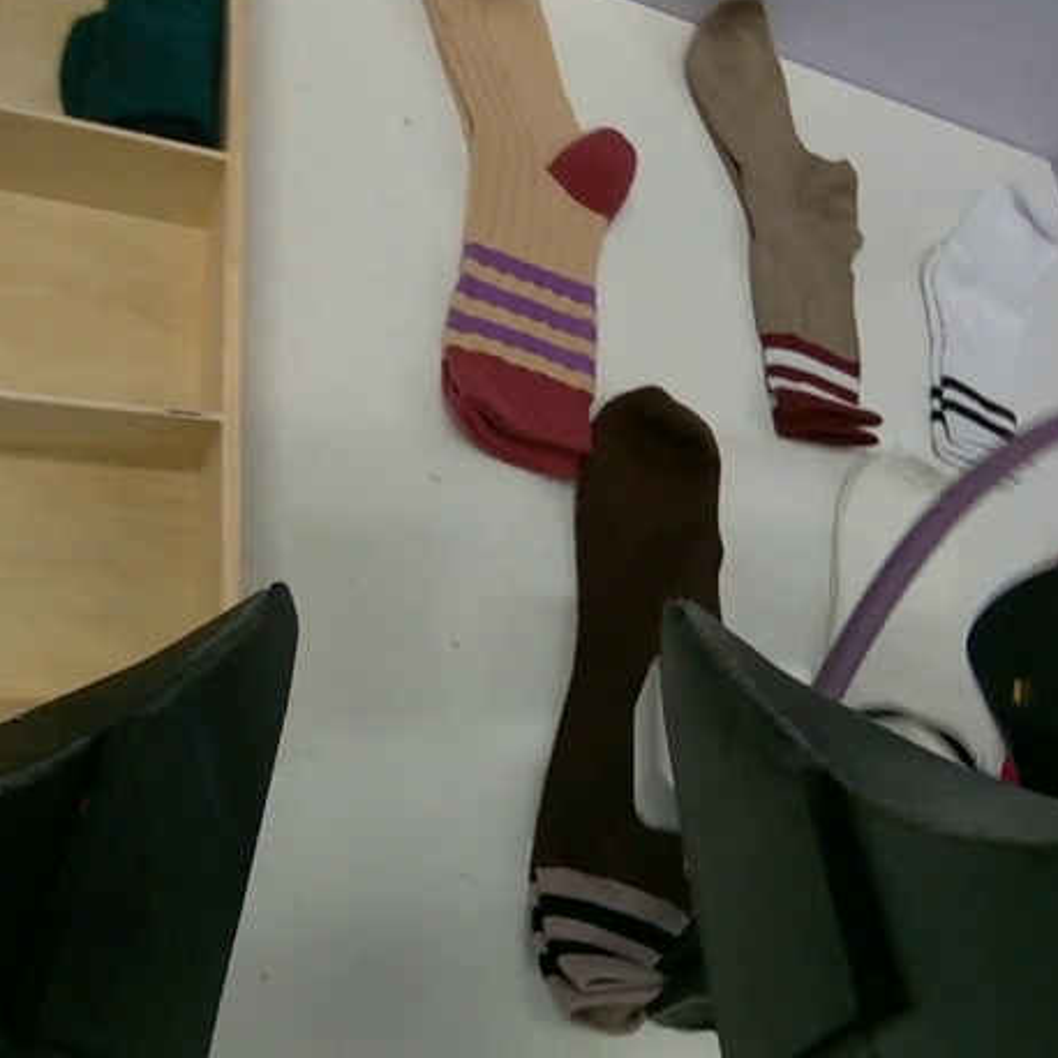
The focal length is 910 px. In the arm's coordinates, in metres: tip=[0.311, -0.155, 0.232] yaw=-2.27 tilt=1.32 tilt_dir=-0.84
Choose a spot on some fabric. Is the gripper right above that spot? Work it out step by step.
Fabric: pixel (142, 58)
Spot straight below the gripper: (215, 762)
Offset right in the picture ≈ -0.075 m
Offset up in the picture ≈ 0.251 m
Picture right, in the arm's axes = (cos(yaw), sin(yaw)) = (cos(-2.27), sin(-2.27)) = (-0.644, -0.765)
Picture up, in the arm's axes = (-sin(yaw), cos(yaw)) = (0.765, -0.644)
Move = offset right · picture right + offset up · picture up = -0.075 · (-0.644, -0.765) + 0.251 · (0.765, -0.644) = (0.240, -0.104) m
Goal = tip + move = (0.311, -0.155) + (0.240, -0.104) = (0.551, -0.259) m
Distance to move = √(0.240² + (-0.104)²) = 0.262 m
Lined up (within 0.02 m)? 0.262 ≥ 0.02, so no
